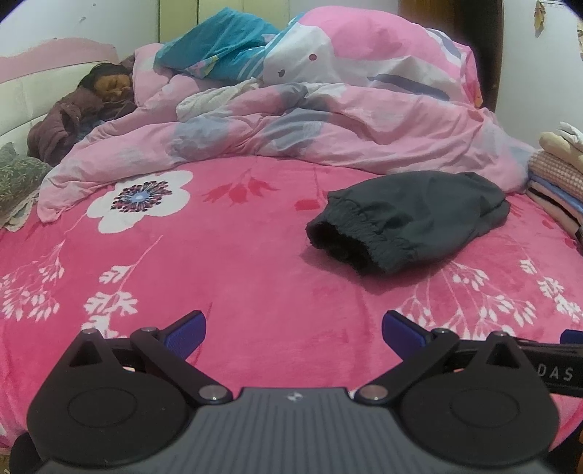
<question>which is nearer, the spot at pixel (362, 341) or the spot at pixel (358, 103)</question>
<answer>The spot at pixel (362, 341)</answer>
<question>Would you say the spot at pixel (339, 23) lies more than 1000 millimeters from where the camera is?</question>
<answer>No</answer>
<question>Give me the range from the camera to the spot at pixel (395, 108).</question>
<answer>566 millimeters</answer>
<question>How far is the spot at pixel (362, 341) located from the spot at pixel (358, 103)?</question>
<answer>558 millimeters</answer>
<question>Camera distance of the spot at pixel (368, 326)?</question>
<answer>249 millimeters</answer>
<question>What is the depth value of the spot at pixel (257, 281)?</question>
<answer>296 millimeters</answer>
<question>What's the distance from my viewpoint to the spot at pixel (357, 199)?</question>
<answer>308 millimeters</answer>
